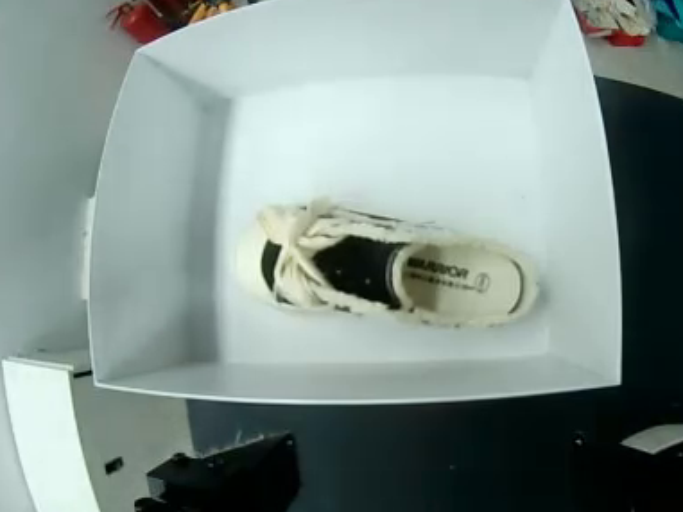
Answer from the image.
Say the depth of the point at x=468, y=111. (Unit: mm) About 347 millimetres
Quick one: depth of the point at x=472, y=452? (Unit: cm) About 30.3 centimetres
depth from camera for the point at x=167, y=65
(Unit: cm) About 32.6 centimetres
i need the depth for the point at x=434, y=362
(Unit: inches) About 12.5 inches
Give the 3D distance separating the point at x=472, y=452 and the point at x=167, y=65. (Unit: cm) About 48.8 centimetres
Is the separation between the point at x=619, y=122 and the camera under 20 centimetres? No
